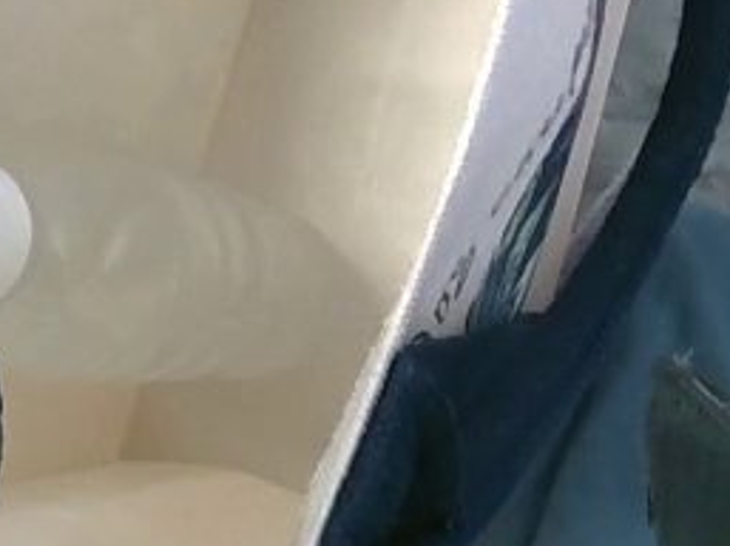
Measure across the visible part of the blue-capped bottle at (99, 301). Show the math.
Physical span ≈ 5.3 cm
Opposite edges: (98, 380), (102, 158)
Span in pixels = √((102 − 98)² + (380 − 158)²) = 222 px
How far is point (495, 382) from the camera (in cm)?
16.7
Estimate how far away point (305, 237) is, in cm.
38.4
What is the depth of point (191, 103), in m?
0.40
